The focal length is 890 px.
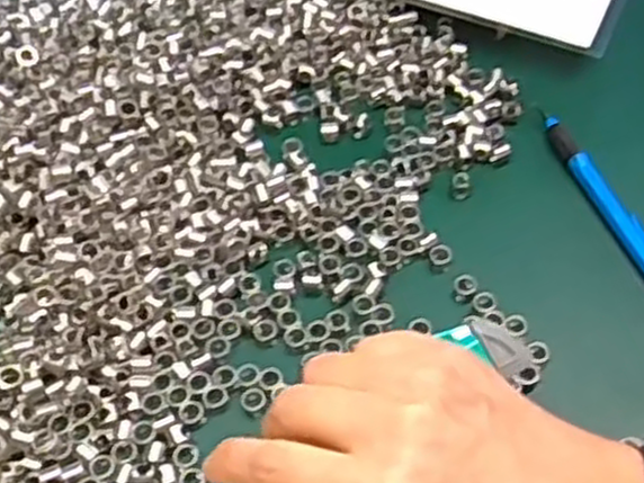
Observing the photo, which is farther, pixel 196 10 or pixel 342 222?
pixel 196 10

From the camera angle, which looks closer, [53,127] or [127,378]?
[127,378]

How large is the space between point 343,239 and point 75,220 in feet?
0.41

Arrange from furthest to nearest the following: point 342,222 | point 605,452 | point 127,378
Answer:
point 342,222
point 127,378
point 605,452

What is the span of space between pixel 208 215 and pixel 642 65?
0.828 ft

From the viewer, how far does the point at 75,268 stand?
1.357ft

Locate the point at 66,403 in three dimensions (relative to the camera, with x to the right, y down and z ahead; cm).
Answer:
(-10.6, 6.9, 38.2)

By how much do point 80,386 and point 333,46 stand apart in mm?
231

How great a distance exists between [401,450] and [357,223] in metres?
0.18

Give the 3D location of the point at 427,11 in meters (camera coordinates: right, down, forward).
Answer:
(0.061, -0.130, 0.509)

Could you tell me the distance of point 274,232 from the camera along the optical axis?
1.411 feet

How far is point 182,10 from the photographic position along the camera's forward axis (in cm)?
50.6

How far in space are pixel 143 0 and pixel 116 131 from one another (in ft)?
0.32

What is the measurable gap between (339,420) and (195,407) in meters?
0.12

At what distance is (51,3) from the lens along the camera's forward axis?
0.52 m

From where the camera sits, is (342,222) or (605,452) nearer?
(605,452)

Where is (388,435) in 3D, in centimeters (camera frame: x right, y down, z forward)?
(2.1, 5.9, 26.6)

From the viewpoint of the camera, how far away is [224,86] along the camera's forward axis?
1.579 ft

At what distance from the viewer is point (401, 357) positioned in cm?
29.3

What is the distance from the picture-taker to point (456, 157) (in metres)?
0.45

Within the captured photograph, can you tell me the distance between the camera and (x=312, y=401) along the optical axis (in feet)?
0.94

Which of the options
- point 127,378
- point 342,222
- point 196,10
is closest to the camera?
point 127,378

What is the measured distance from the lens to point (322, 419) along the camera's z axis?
0.28 meters
